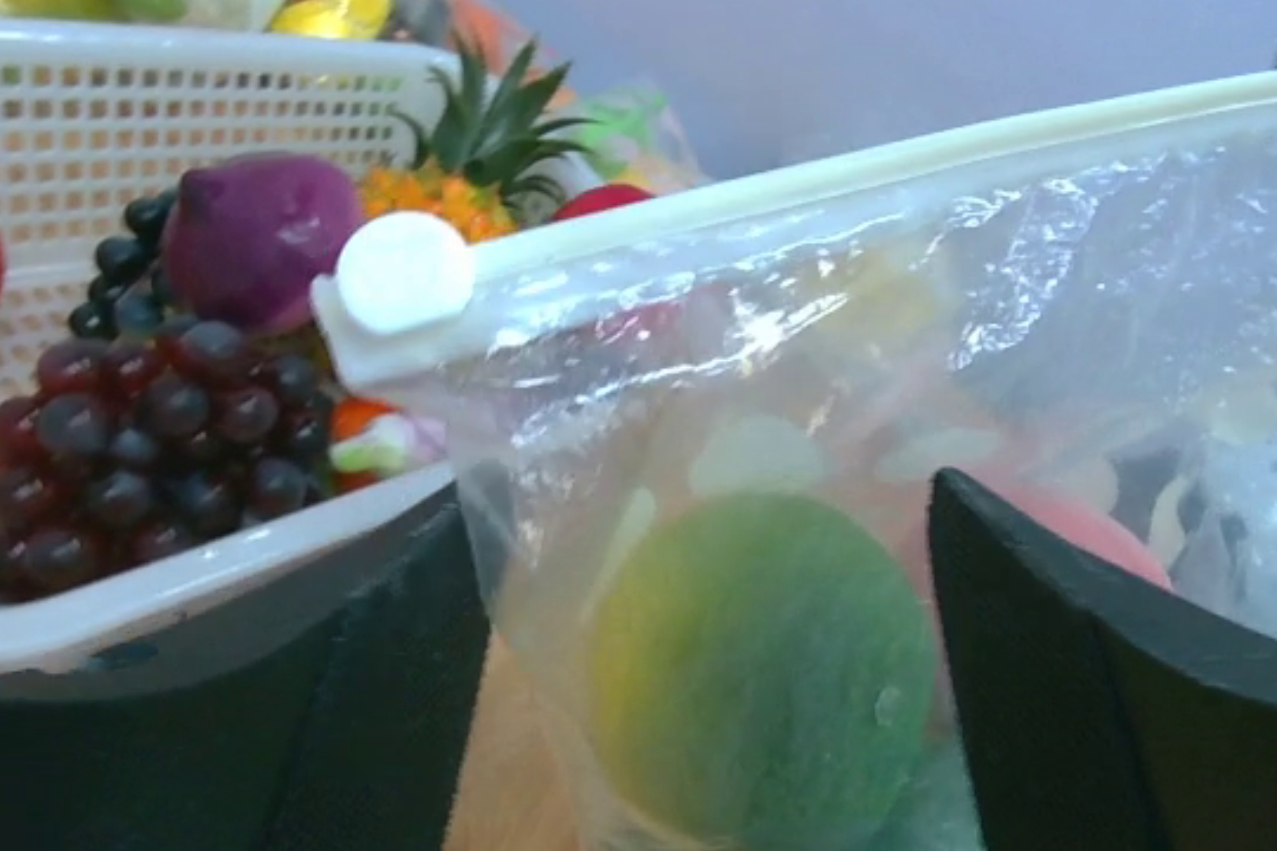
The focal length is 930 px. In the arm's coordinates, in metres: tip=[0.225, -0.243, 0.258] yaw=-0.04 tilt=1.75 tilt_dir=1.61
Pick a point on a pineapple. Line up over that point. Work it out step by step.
Pineapple: pixel (474, 178)
Spot straight below the gripper: (715, 502)
Gap right in the image ≈ -0.065 m
Gap up in the image ≈ 0.303 m
Image right, in the arm's axes = (cos(yaw), sin(yaw)) = (cos(-0.04), sin(-0.04)) = (0.999, -0.040)
Image up, in the arm's axes = (-sin(yaw), cos(yaw)) = (0.040, 0.999)
Move = gap right × image right + gap up × image up = -0.065 × (0.999, -0.040) + 0.303 × (0.040, 0.999) = (-0.053, 0.305) m
Goal = tip + move = (0.225, -0.243) + (-0.053, 0.305) = (0.172, 0.062) m
Length of the move = √((-0.053)² + 0.305²) = 0.310 m
Lined up before the move (within 0.02 m)? 0.310 ≥ 0.02, so no
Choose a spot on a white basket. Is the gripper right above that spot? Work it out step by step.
White basket: pixel (74, 119)
Spot straight below the gripper: (715, 502)
Gap right in the image ≈ -0.225 m
Gap up in the image ≈ 0.266 m
Image right, in the arm's axes = (cos(yaw), sin(yaw)) = (cos(-0.04), sin(-0.04)) = (0.999, -0.040)
Image up, in the arm's axes = (-sin(yaw), cos(yaw)) = (0.040, 0.999)
Move = gap right × image right + gap up × image up = -0.225 × (0.999, -0.040) + 0.266 × (0.040, 0.999) = (-0.214, 0.275) m
Goal = tip + move = (0.225, -0.243) + (-0.214, 0.275) = (0.011, 0.032) m
Length of the move = √((-0.214)² + 0.275²) = 0.348 m
Lined up (within 0.02 m)? 0.348 ≥ 0.02, so no
